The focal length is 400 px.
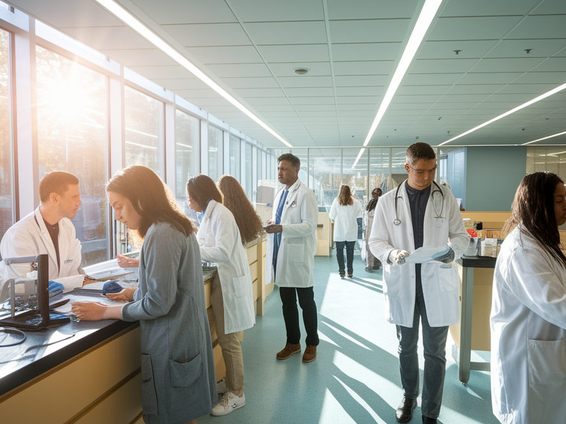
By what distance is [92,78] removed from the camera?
4.49 metres

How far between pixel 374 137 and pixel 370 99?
4859mm

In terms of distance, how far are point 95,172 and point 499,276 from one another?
13.7 ft

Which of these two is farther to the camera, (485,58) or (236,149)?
(236,149)

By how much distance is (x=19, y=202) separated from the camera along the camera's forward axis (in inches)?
137

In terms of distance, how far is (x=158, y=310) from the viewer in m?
1.64

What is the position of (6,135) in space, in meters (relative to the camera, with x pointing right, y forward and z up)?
(-2.24, 3.33, 0.62)

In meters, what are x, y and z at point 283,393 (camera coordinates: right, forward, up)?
(0.01, 2.98, -1.36)

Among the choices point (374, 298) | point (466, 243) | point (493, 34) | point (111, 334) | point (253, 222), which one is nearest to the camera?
point (111, 334)

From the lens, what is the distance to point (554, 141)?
1152 cm

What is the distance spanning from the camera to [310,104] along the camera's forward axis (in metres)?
7.01

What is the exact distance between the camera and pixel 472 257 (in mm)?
3038

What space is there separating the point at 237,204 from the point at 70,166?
201 centimetres

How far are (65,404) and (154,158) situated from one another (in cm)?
483

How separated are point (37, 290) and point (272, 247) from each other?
2.32 m

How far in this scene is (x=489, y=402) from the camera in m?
2.79

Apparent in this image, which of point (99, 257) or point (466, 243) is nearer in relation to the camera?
point (466, 243)

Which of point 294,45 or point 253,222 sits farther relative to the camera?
point 294,45

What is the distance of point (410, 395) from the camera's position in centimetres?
257

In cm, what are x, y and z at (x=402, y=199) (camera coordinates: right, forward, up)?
(76, 251, 8)

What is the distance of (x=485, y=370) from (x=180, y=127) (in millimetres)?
5687

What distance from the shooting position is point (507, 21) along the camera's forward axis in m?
3.52

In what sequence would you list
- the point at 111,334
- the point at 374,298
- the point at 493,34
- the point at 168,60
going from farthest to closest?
the point at 374,298, the point at 168,60, the point at 493,34, the point at 111,334
